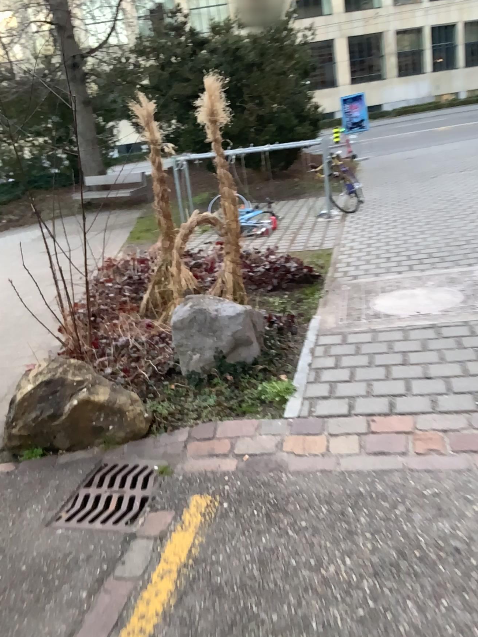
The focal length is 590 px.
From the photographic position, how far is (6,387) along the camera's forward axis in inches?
159

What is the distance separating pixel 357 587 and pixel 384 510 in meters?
0.39

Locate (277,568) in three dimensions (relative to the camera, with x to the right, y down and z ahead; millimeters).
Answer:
(133, 862, 2039)

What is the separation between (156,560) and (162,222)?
255 centimetres

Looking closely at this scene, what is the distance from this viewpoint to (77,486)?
271 centimetres

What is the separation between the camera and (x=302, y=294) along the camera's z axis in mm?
4872

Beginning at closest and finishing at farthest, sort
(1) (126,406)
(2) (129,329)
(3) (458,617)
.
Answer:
(3) (458,617), (1) (126,406), (2) (129,329)

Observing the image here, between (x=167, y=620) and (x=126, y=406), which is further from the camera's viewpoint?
(x=126, y=406)

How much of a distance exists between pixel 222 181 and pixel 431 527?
2843mm

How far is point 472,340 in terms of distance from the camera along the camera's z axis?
11.4 ft

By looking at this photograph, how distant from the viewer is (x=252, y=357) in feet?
11.7

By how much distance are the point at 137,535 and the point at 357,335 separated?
205 centimetres

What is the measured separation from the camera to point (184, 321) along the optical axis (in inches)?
137

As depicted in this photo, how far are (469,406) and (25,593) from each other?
6.75 ft

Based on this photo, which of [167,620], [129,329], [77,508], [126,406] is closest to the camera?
[167,620]

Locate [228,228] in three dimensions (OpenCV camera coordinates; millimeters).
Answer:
(-80, -667, 4315)

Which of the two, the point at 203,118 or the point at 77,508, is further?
the point at 203,118

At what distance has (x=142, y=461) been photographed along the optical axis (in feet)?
9.34

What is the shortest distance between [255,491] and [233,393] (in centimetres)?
89

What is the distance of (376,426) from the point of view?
2.76m

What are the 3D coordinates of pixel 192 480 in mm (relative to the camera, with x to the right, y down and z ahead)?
(-207, 724, 2633)

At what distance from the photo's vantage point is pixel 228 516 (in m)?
2.34

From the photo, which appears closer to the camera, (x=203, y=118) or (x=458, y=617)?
(x=458, y=617)
